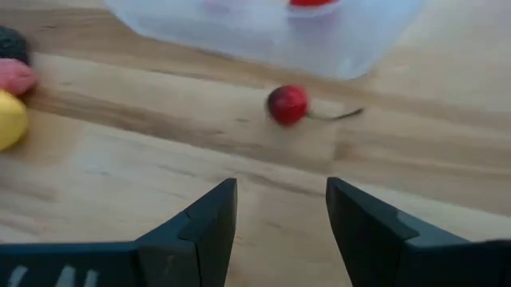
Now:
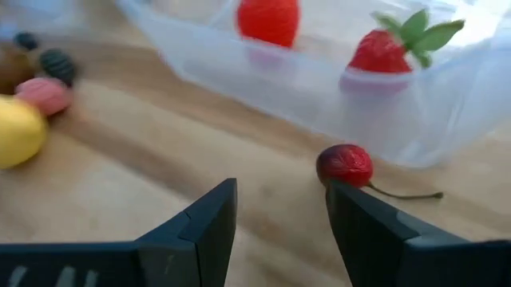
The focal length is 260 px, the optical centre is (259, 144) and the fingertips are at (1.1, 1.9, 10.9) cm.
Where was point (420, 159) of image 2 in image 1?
[354, 71]
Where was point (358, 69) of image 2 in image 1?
[298, 5]
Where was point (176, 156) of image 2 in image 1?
[157, 110]
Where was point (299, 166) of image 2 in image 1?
[260, 94]
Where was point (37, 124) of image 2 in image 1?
[18, 107]
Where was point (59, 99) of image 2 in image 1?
[24, 78]
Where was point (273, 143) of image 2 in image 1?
[236, 81]
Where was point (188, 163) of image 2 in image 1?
[169, 113]
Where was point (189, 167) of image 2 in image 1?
[171, 116]
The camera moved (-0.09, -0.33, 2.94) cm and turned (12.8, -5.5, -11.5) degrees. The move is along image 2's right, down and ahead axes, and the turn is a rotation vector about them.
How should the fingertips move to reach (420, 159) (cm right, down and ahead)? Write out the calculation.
In image 1: (354, 71)
Lens distortion: small
With the camera's turn undone = (354, 71) rotated by (-12.8, 5.5, 11.5) degrees = (387, 152)
Disparity in x = 387 - 420 = -33 px
Pixels from centre = 387 - 259 = 128 px
Depth = (focal length * move right - pixels from centre * move ahead) / disparity = (260 * (-0.09) - 128 * 2.94) / (-33) = (-23.4 - 376.32) / (-33) = -399.72 / (-33) = 12.1 cm
Right of the camera = (x - centre x) * depth / focal length = (420 - 259) * 12.1 / 260 = 7.5 cm
Down from the camera = (y - centre y) * depth / focal length = (159 - 144) * 12.1 / 260 = 0.7 cm
From the fingertips = (right, down, depth) - fingertips = (7.5, 0.7, 12.1) - (1.1, 1.9, 10.9) = (6.4, -1.2, 1.2) cm
Between the fingers? no
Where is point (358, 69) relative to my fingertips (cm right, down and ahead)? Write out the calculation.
In image 1: (298, 5)
Lens distortion: small
With the camera's turn undone = (298, 5) rotated by (-12.8, 5.5, 11.5) degrees = (339, 82)
Disparity in x = 339 - 358 = -19 px
Pixels from centre = 339 - 259 = 80 px
Depth = (focal length * move right - pixels from centre * move ahead) / disparity = (260 * (-0.09) - 80 * 2.94) / (-19) = (-23.4 - 235.2) / (-19) = -258.6 / (-19) = 13.6 cm
Right of the camera = (x - centre x) * depth / focal length = (358 - 259) * 13.6 / 260 = 5.2 cm
Down from the camera = (y - centre y) * depth / focal length = (69 - 144) * 13.6 / 260 = -3.9 cm
From the fingertips = (right, down, depth) - fingertips = (5.2, -3.9, 13.6) - (1.1, 1.9, 10.9) = (4.1, -5.8, 2.7) cm
Between the fingers? no
